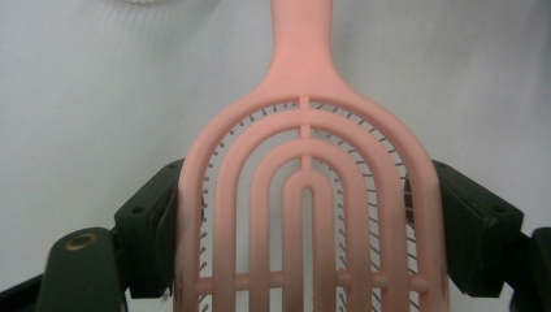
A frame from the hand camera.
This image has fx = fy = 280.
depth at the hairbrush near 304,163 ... 7 centimeters
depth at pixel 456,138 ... 21 centimeters
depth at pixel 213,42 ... 22 centimeters
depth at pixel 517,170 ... 21 centimeters
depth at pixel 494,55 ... 23 centimeters
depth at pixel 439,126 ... 21 centimeters
